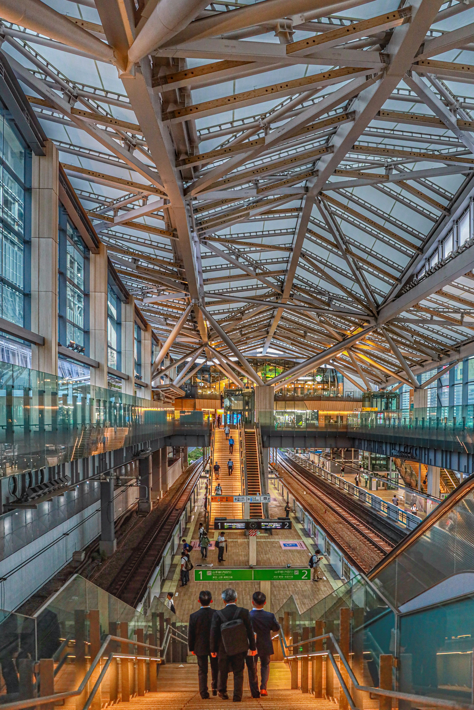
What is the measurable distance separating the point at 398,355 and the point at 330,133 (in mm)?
22187

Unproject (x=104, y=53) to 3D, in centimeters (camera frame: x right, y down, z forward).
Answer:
(-224, -511, 819)

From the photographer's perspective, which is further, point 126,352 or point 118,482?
point 126,352

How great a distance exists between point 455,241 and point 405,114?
8.48 m

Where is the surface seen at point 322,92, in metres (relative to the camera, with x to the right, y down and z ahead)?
(2.46, -7.57, 13.92)

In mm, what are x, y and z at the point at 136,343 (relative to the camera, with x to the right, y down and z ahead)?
(-7650, -847, 36938)

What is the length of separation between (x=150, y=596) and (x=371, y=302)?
20.9m

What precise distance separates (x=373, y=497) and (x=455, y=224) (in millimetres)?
16871

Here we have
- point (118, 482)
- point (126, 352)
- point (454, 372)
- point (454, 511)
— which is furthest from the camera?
point (454, 372)

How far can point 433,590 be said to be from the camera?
4770 mm

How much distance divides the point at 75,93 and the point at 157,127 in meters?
3.21

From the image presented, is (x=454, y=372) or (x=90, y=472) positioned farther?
(x=454, y=372)

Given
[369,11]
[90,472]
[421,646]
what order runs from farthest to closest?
[90,472] → [369,11] → [421,646]

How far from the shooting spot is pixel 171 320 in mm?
42719

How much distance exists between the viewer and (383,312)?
30031 millimetres

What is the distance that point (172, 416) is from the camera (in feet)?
105

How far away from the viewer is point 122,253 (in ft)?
82.0

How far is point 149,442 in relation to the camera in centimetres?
2512

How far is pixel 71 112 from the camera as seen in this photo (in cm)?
1228

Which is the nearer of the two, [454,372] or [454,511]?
[454,511]

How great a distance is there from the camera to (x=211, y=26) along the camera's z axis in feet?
26.4

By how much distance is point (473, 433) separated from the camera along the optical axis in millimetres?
17844

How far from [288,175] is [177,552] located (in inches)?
697
